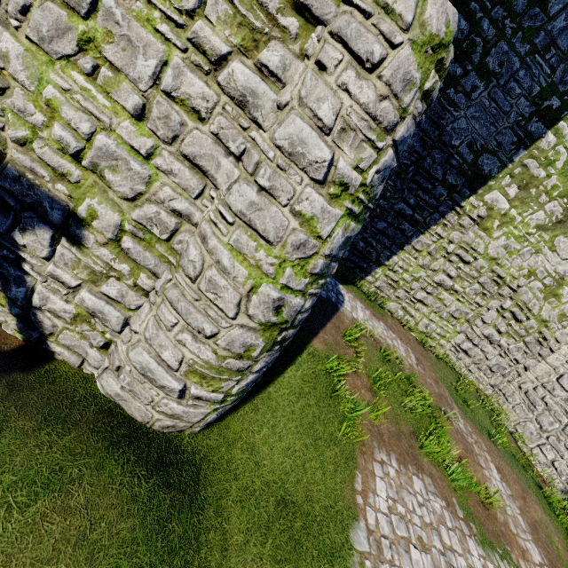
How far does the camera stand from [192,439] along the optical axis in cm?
416

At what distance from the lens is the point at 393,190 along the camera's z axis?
11039 millimetres

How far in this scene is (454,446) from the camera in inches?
329

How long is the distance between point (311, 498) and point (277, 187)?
464 centimetres

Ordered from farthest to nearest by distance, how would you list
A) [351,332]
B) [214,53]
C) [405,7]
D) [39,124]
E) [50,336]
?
1. [351,332]
2. [50,336]
3. [39,124]
4. [214,53]
5. [405,7]

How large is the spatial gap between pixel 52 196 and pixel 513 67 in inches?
527

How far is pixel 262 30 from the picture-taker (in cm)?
267

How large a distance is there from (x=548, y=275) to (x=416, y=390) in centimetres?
948

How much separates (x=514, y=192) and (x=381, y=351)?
8.54 metres

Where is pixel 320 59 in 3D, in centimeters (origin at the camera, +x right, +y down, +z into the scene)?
(34, -206, 261)

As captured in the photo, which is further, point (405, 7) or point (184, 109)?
point (184, 109)

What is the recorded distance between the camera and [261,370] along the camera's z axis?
3.94 meters

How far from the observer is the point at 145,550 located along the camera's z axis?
2.80 metres

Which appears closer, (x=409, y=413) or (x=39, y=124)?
(x=39, y=124)

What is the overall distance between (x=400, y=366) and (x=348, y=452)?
4.56 metres

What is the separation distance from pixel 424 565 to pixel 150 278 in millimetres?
6380

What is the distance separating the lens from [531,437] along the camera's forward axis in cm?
1261

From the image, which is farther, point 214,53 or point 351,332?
point 351,332

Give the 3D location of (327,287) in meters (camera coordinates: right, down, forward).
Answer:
(1.44, 0.13, 9.49)

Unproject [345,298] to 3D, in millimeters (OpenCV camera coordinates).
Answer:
(2175, 516, 10016)

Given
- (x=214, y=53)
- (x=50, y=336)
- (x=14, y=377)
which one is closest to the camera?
(x=214, y=53)

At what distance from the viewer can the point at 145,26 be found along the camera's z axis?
8.92 ft

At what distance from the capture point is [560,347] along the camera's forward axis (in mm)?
13625
